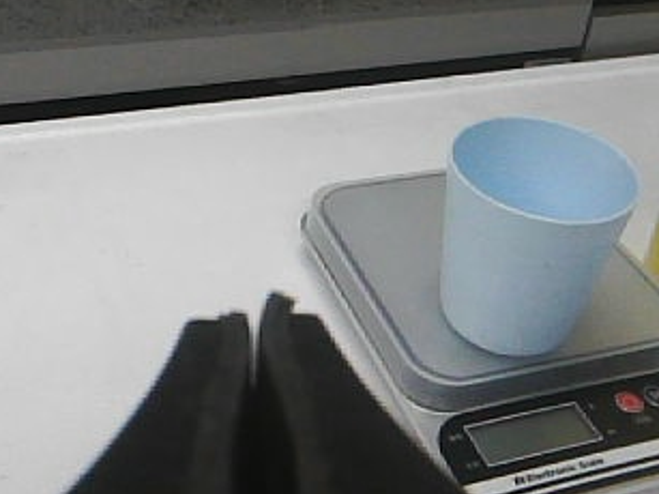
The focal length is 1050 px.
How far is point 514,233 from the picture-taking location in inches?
16.32

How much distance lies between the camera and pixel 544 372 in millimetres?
471

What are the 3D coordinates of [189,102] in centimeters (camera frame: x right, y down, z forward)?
(-9.2, -9.5, 68.4)

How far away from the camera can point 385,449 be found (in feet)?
0.301

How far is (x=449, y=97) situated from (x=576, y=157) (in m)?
0.264

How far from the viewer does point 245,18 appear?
0.643m

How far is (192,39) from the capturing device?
0.653 metres

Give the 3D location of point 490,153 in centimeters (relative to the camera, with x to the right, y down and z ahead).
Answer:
(7.0, -4.1, 46.3)

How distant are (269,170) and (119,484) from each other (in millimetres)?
544

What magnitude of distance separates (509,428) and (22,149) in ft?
1.077

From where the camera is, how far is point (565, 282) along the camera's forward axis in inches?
17.01

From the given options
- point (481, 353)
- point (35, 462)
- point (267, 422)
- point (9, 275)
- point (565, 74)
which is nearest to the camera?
point (267, 422)

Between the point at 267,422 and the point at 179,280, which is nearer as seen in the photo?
the point at 267,422

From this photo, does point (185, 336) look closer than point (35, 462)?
Yes

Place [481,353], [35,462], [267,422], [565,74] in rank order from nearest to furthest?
[267,422] < [35,462] < [481,353] < [565,74]

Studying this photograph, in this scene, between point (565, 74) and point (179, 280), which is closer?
point (179, 280)

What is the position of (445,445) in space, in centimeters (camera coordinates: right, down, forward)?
(4.7, 8.0, 44.7)

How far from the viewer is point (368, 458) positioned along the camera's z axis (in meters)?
0.090

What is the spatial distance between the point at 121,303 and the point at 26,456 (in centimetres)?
10.1

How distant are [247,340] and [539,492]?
33.6 centimetres

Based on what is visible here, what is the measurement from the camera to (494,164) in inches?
18.38

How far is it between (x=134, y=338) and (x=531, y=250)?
0.642ft

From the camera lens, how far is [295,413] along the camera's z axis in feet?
0.326
